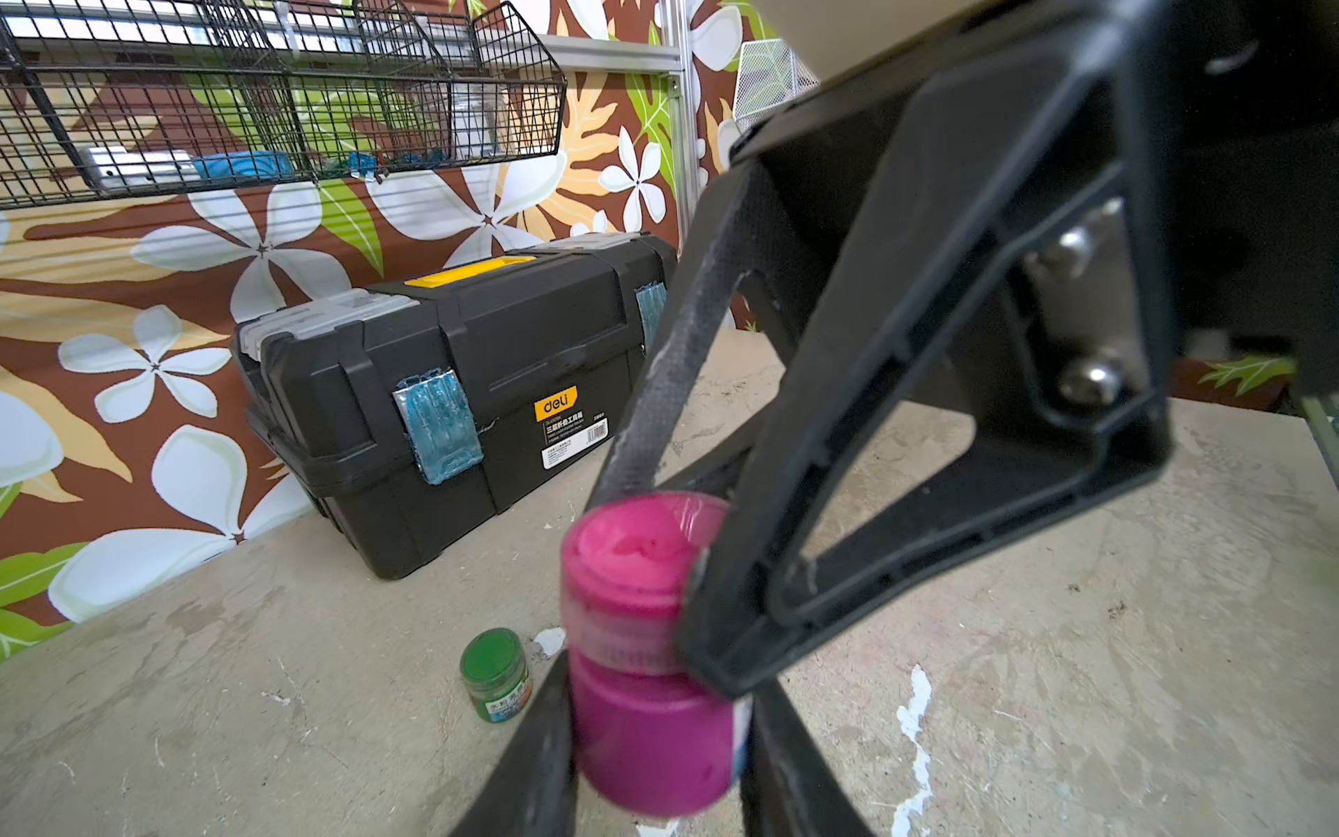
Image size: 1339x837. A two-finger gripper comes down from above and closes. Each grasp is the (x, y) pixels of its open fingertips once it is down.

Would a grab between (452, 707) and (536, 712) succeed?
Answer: Yes

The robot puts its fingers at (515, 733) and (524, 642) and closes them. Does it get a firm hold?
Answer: Yes

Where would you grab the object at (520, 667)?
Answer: [[455, 718], [546, 659]]

